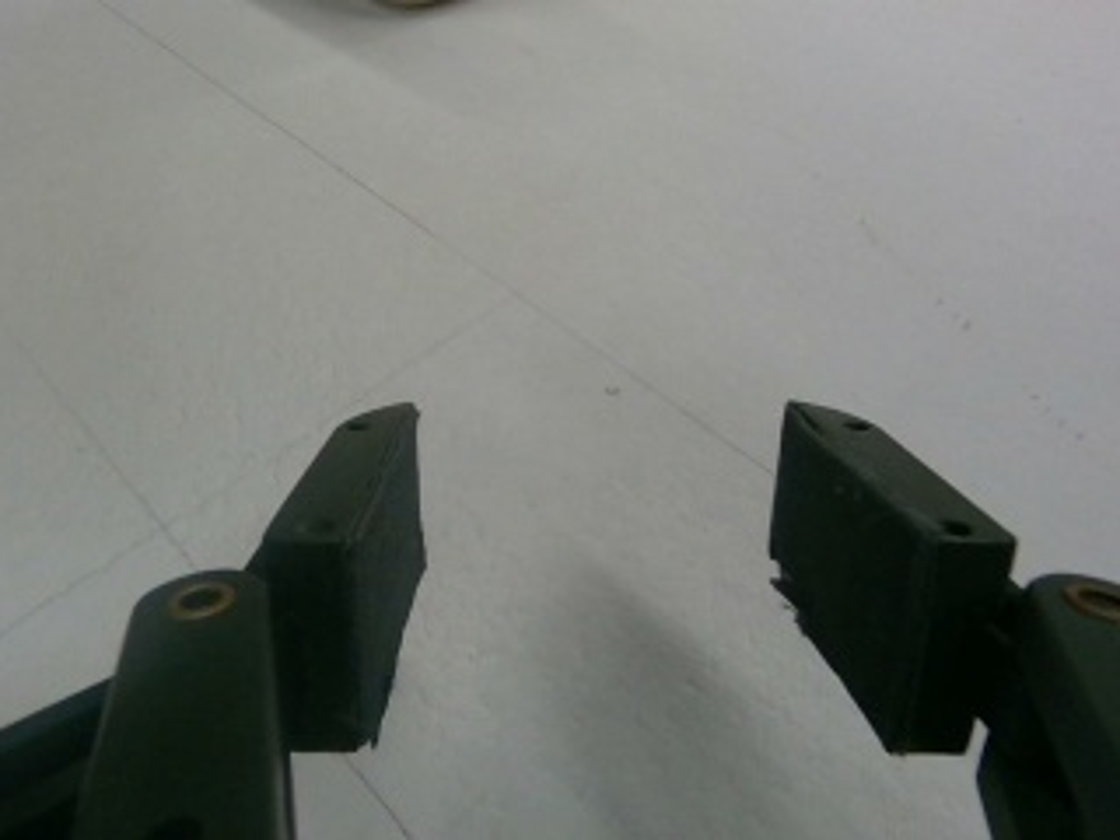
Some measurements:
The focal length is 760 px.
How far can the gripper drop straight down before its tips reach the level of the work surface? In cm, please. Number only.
3
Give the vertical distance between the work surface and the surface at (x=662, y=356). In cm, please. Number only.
0
